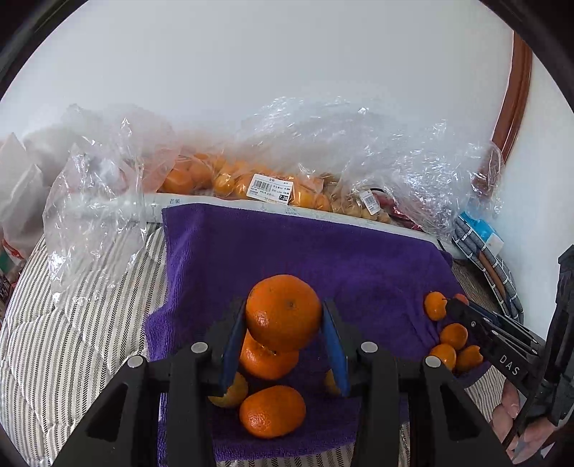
**Can you tell how far the purple towel at (287, 247) is from the camera? It may not be in the frame, in which case answer 'missing'.**
22.8 cm

